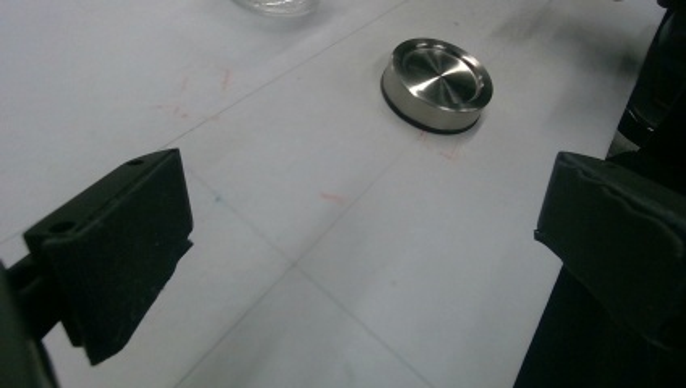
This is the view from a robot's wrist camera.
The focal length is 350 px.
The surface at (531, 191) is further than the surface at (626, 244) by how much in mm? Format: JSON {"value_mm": 153}
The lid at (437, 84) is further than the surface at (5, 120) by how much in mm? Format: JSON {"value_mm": 56}
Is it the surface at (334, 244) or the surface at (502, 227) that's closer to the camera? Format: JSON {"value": "surface at (334, 244)"}
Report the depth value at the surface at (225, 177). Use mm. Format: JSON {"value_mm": 178}
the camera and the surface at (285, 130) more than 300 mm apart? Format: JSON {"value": false}
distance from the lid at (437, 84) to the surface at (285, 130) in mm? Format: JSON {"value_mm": 102}
